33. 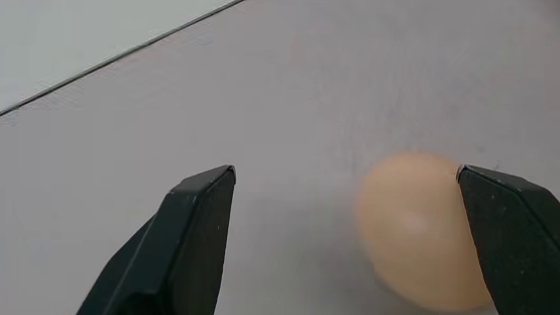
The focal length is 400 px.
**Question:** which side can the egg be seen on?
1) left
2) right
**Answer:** 2) right

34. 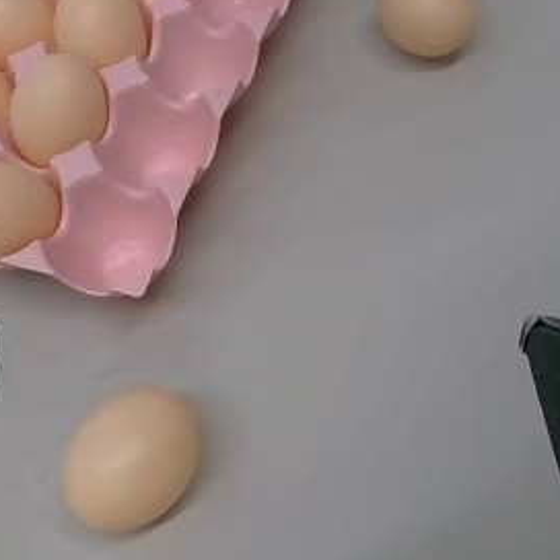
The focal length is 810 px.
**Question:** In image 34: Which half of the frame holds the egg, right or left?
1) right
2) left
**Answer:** 2) left

